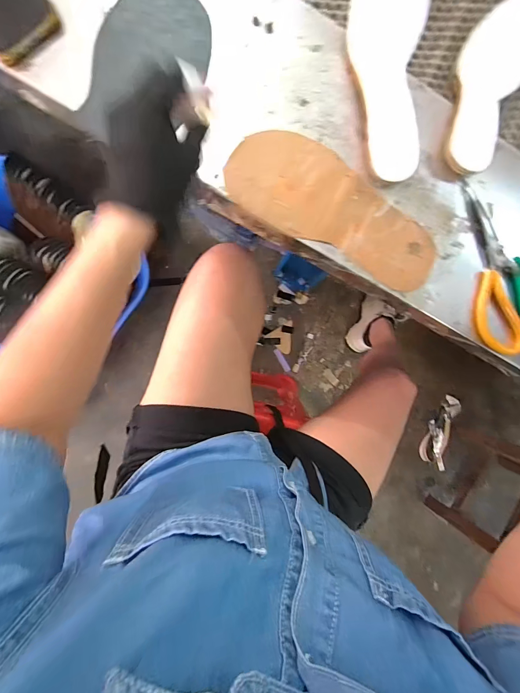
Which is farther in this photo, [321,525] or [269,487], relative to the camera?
[269,487]

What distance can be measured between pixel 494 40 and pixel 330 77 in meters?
0.209

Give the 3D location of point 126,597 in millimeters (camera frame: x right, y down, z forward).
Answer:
(-65, 122, 155)

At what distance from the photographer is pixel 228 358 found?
0.471m

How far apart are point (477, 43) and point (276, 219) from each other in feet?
1.083

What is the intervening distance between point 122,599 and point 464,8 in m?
0.686

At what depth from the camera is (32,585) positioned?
15.5 cm

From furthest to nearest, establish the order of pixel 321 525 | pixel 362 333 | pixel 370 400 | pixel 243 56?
1. pixel 362 333
2. pixel 370 400
3. pixel 243 56
4. pixel 321 525

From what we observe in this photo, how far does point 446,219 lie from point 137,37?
1.255ft

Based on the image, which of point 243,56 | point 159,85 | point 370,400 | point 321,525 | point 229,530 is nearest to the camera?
point 229,530

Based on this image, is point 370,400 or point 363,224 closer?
point 363,224

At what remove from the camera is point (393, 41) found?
34.0 cm

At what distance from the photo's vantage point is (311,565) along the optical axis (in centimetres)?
22.1

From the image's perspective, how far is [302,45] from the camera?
13.71 inches

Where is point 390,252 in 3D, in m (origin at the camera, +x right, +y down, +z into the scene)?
(0.146, -0.106, 0.359)

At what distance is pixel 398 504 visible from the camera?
1.157 m

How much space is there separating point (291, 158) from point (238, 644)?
1.342 ft

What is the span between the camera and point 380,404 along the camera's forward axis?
0.566 metres

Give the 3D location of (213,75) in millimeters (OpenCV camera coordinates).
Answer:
(-50, -291, 342)

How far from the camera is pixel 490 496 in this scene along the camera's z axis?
116.6 cm

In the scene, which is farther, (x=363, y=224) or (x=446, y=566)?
(x=446, y=566)

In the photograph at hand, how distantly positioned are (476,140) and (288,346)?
2.486ft

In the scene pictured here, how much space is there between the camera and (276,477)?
0.331m
